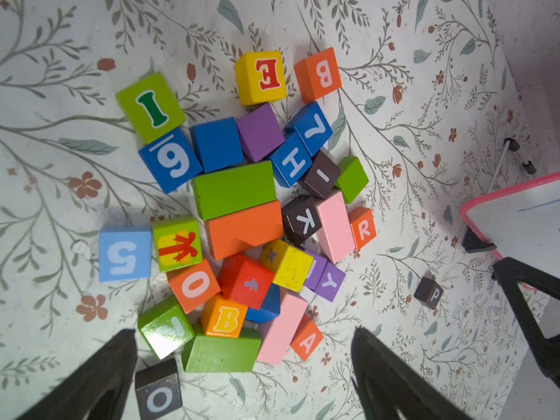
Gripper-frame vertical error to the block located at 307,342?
0.118 meters down
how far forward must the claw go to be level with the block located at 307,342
0.082 meters
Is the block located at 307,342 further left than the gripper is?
No
